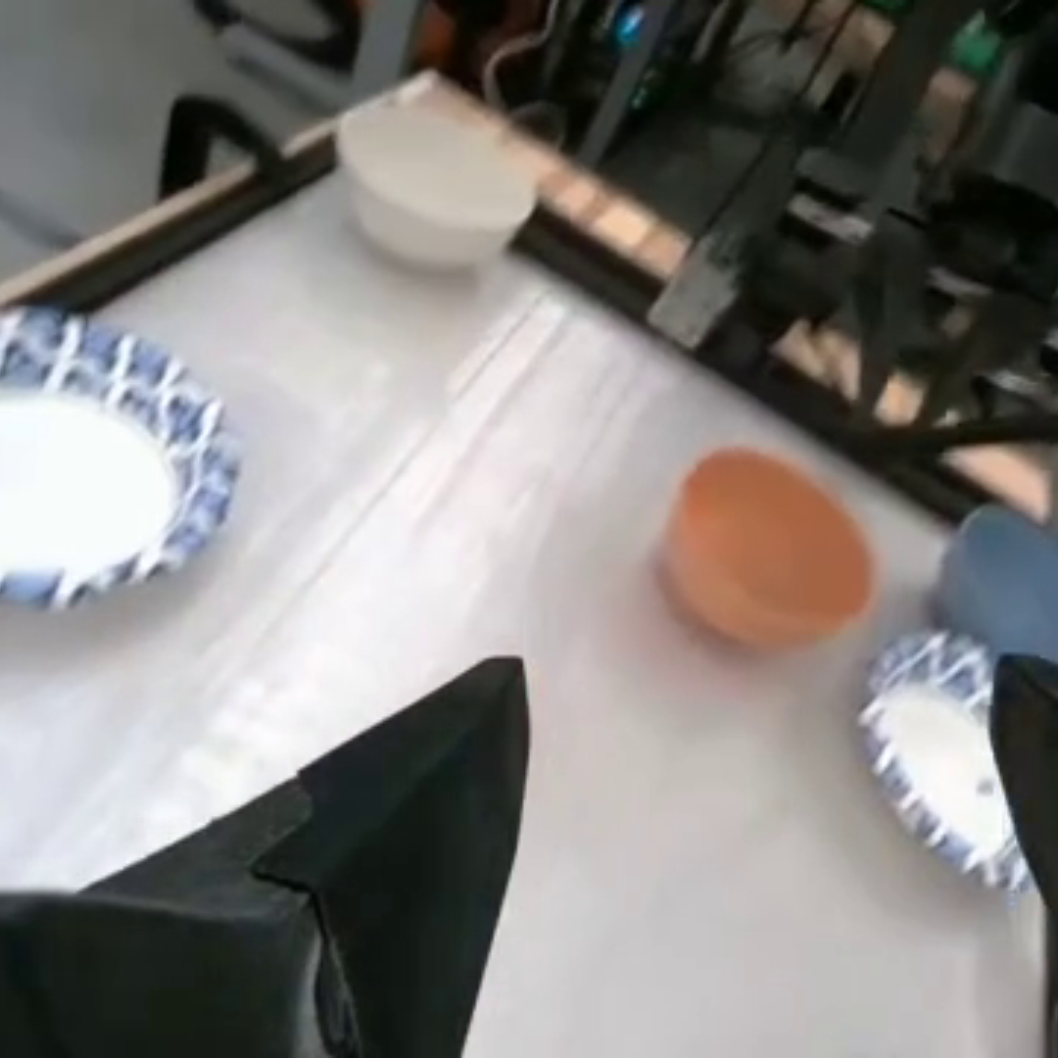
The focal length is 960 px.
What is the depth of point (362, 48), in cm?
235.0
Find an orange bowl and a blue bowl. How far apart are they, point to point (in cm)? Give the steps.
Orange bowl: pixel (765, 545), depth ≈ 70.4 cm
Blue bowl: pixel (1012, 598), depth ≈ 79.6 cm
Gap in the image plane ≈ 22.1 cm
Depth gap = 79.6 - 70.4 = 9.2 cm
Total distance = sqrt(gap in the image plane^2 + depth gap^2) = sqrt(22.1^2 + 9.2^2) = 23.9 cm
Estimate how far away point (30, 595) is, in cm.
42.9
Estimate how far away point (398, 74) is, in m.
2.355
